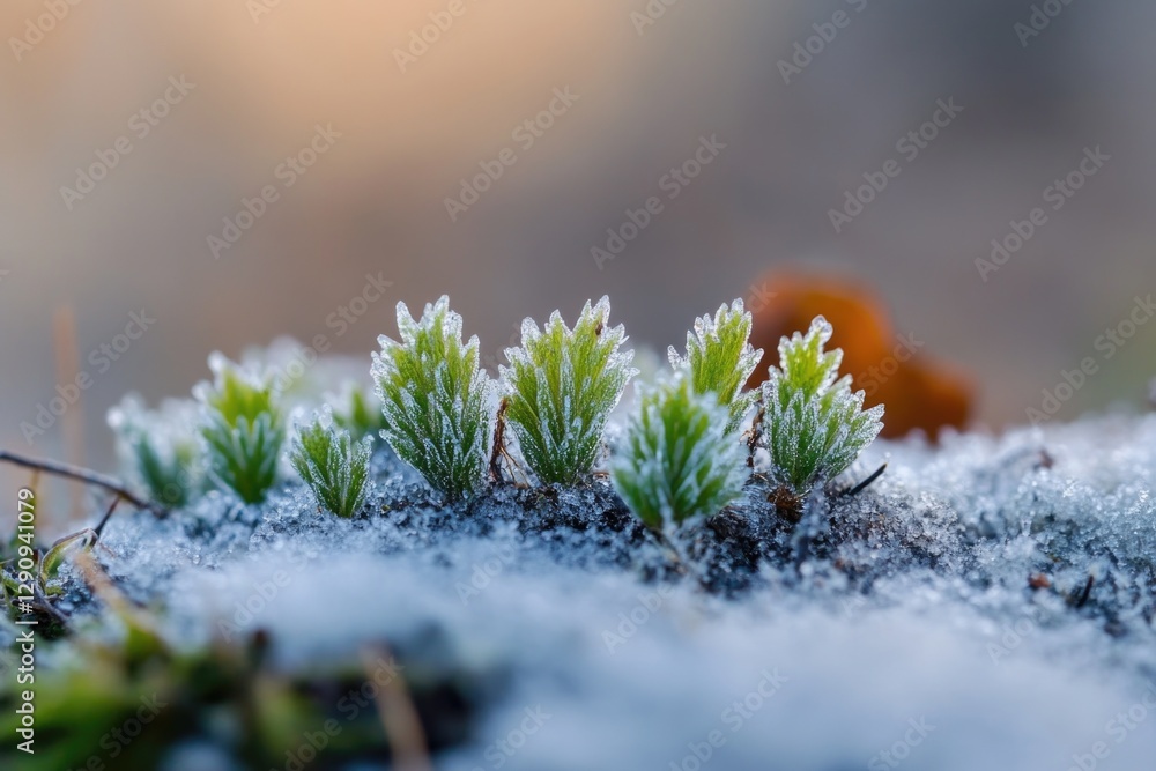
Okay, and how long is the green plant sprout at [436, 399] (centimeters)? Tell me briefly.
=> close to 2.0 centimeters
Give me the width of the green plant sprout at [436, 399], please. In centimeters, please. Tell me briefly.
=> Approximately 1.1 centimeters.
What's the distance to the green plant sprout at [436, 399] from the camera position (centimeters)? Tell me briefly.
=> 11.3 centimeters or so.
